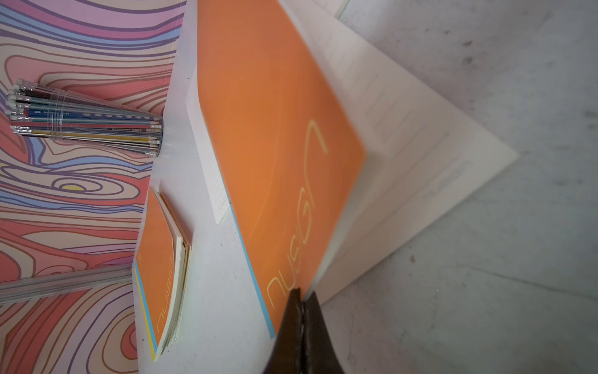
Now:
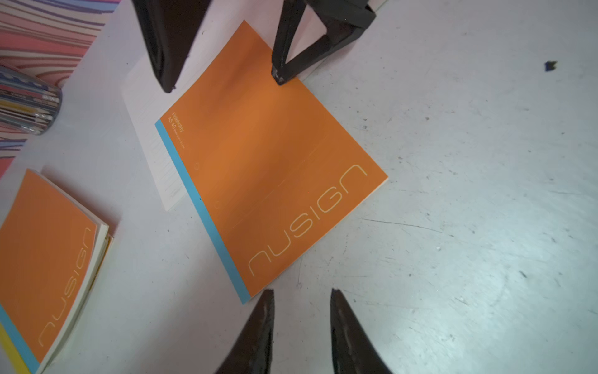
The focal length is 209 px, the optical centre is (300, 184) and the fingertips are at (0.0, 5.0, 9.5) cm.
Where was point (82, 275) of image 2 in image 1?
[172, 279]
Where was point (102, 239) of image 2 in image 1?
[179, 249]
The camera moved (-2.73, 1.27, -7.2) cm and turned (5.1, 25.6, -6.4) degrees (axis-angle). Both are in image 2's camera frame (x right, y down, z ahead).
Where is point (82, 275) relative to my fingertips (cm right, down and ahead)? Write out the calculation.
Same point in image 1: (172, 279)
Lens distortion: small
With the camera's turn undone = (172, 279) rotated by (-5.1, -25.6, 6.4) degrees = (-65, 338)
Parallax in x = -65 - 82 = -147 px
Pixels from centre = -65 - 300 = -365 px
Depth = (focal length * move right - pixels from centre * move ahead) / parallax = (209 * (-2.73) - (-365) * (-7.2)) / (-147) = (-570.57 - 2628) / (-147) = -3198.57 / (-147) = 21.8 cm
Right of the camera ≈ -22.8 cm
Down from the camera ≈ 9.0 cm
From the fingertips = (right, down, depth) - fingertips = (-22.8, 9.0, 21.8) - (0.0, 5.0, 9.5) = (-22.8, 4.0, 12.3) cm
Between the fingers? no
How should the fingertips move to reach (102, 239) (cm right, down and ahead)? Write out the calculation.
Same point in image 1: (179, 249)
Lens distortion: small
With the camera's turn undone = (179, 249) rotated by (-5.1, -25.6, 6.4) degrees = (-32, 284)
Parallax in x = -32 - 102 = -134 px
Pixels from centre = -32 - 300 = -332 px
Depth = (focal length * move right - pixels from centre * move ahead) / parallax = (209 * (-2.73) - (-332) * (-7.2)) / (-134) = (-570.57 - 2390.4) / (-134) = -2960.97 / (-134) = 22.1 cm
Right of the camera ≈ -21.0 cm
Down from the camera ≈ 5.5 cm
From the fingertips = (right, down, depth) - fingertips = (-21.0, 5.5, 22.1) - (0.0, 5.0, 9.5) = (-21.0, 0.5, 12.6) cm
Between the fingers? no
